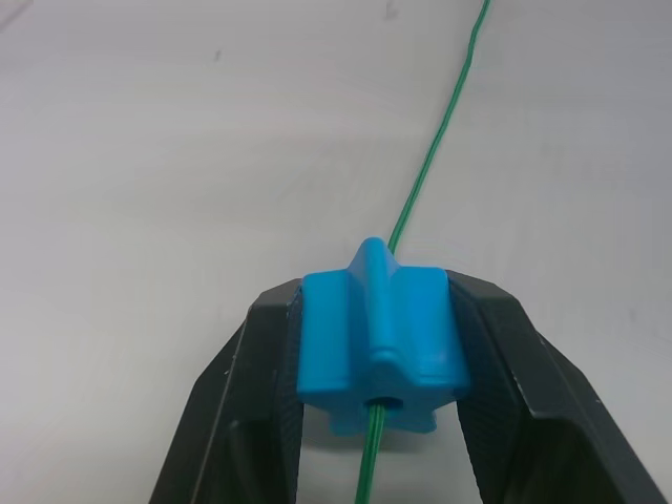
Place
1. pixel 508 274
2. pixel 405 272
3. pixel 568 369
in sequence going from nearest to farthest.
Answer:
pixel 568 369, pixel 405 272, pixel 508 274

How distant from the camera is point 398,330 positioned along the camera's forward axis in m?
0.074

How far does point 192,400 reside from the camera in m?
0.064

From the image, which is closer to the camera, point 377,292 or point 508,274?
point 377,292

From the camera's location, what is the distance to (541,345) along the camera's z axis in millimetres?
65

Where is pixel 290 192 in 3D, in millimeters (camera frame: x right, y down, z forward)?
(-16, -20, 147)

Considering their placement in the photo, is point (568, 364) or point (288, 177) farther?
point (288, 177)

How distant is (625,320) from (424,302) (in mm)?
70

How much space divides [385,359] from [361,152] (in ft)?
0.331

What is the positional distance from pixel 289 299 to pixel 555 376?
0.155ft

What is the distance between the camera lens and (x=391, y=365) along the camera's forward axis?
67mm

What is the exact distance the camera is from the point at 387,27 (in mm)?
194

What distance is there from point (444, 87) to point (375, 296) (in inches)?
4.81

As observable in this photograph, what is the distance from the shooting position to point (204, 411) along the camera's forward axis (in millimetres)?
62

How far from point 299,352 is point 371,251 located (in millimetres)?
25

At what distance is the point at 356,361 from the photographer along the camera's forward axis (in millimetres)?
73

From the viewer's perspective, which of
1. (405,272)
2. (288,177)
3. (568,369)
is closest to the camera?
(568,369)

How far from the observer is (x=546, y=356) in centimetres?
6.3

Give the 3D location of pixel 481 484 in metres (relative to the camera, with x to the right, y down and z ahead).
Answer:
(0.025, 0.041, 0.072)

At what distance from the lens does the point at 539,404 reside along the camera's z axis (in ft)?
0.191

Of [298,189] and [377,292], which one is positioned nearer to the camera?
[377,292]

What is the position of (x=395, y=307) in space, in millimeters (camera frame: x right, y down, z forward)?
(11, 11, 79)
